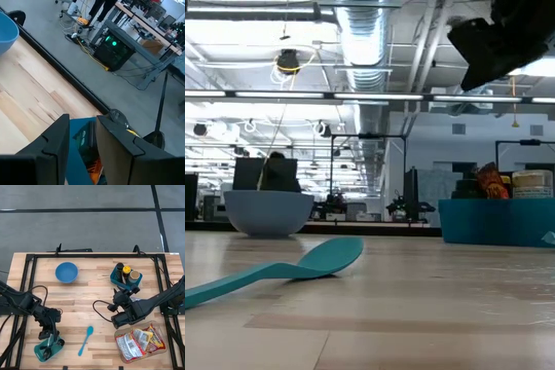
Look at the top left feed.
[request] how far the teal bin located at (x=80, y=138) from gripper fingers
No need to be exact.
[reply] 20 cm
